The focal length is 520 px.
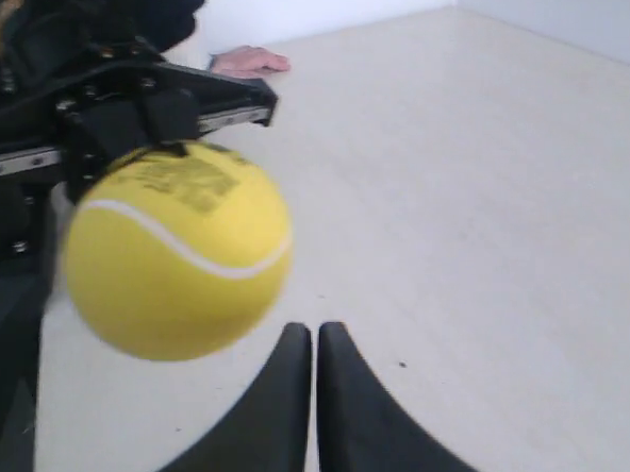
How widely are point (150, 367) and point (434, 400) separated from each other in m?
0.168

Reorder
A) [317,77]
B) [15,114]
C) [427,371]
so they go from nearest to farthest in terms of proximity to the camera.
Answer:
[15,114], [427,371], [317,77]

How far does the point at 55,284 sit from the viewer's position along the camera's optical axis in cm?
39.4

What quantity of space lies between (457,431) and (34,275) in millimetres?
290

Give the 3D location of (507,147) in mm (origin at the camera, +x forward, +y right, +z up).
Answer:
(503, 185, 86)

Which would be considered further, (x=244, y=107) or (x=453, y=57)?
(x=453, y=57)

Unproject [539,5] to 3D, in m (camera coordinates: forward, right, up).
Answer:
(0.733, 0.316, 0.326)

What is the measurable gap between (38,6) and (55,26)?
0.61 inches

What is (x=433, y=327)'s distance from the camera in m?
0.327

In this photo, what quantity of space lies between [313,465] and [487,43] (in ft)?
2.528

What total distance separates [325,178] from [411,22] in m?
0.518

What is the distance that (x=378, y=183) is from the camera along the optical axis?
47.0 centimetres

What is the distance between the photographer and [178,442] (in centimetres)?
28.1

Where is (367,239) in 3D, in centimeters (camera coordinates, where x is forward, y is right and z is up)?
(40.5, 4.1, -0.3)

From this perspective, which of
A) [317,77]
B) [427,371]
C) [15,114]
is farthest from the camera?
[317,77]

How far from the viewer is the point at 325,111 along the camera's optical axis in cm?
61.0

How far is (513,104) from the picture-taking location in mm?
579

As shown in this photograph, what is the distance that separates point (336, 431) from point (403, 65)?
69.7 centimetres

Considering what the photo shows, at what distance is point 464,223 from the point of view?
1.347 ft

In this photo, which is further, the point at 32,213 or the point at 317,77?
the point at 317,77

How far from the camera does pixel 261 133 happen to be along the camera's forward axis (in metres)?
0.574

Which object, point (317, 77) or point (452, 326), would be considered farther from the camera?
point (317, 77)

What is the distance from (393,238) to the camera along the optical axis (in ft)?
1.323
